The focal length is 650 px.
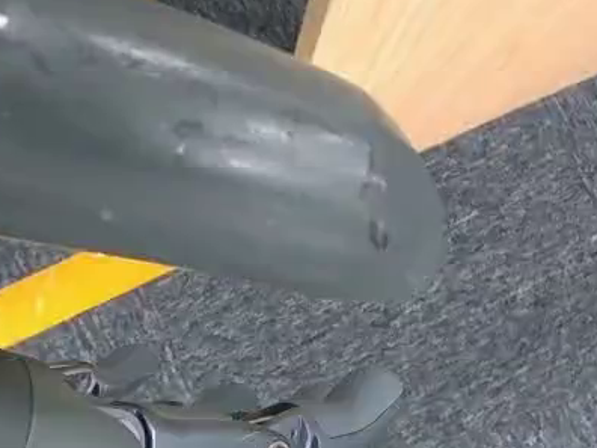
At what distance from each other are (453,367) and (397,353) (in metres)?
0.059

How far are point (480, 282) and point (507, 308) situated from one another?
3.8 cm

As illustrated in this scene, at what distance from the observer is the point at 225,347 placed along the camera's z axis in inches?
25.95

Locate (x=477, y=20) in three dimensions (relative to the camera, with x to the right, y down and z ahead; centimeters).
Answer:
(9.4, -10.9, 35.9)

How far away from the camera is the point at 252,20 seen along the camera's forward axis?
0.721 meters

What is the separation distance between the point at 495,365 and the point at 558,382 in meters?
0.068

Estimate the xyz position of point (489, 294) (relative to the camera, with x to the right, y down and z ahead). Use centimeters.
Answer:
(19.8, 7.5, 70.9)

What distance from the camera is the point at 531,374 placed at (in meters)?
0.701

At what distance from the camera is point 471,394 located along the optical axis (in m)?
0.690

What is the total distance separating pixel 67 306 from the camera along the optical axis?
64.2 cm

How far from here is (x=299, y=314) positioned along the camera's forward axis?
2.216ft

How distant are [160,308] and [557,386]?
41.7 cm

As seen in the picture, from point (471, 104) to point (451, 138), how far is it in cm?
13.8

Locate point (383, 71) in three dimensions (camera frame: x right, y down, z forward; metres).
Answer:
(0.046, -0.084, 0.365)

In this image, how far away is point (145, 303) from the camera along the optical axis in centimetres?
65.2

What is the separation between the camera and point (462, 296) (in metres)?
0.705

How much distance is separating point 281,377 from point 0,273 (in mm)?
305

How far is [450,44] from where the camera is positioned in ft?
1.234
